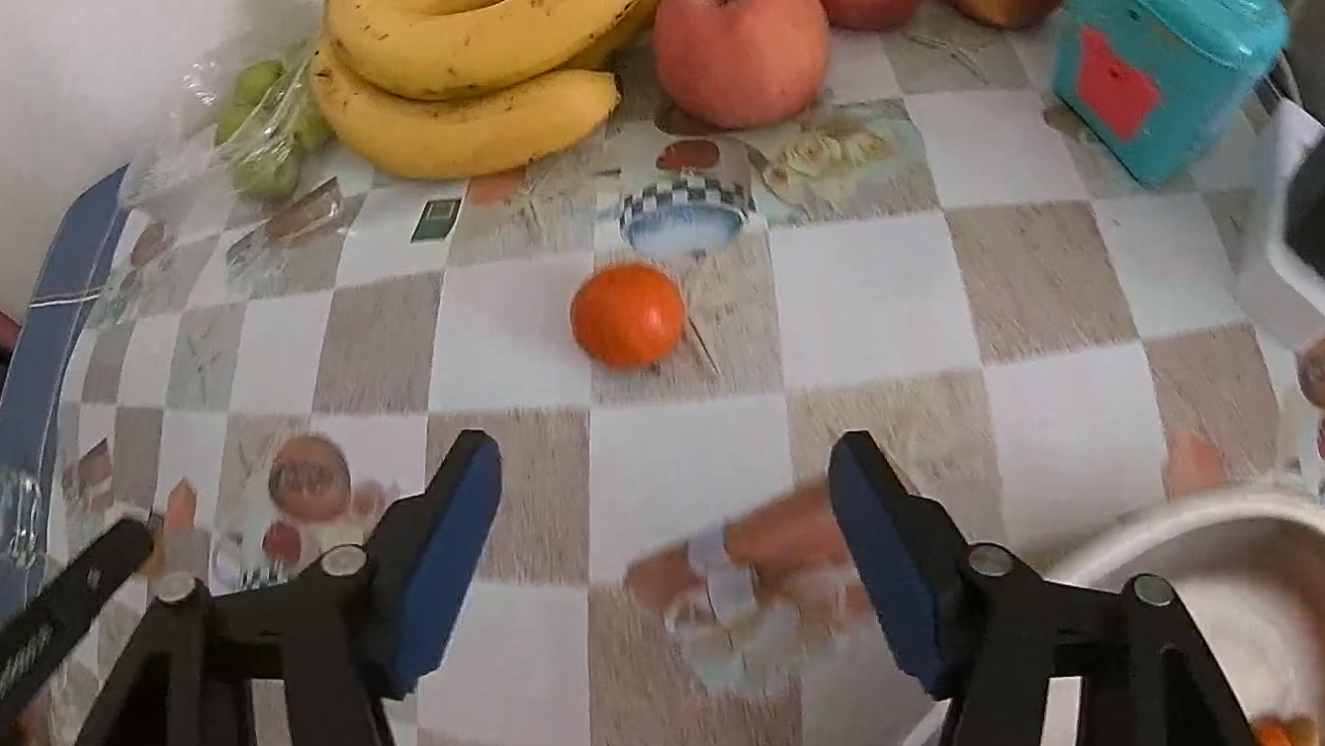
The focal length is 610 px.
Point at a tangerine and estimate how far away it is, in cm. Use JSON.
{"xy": [626, 312], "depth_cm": 18.7}
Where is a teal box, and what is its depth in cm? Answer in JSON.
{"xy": [1154, 88], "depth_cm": 15.8}
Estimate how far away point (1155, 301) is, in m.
0.171
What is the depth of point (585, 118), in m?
0.248
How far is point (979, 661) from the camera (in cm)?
5.4
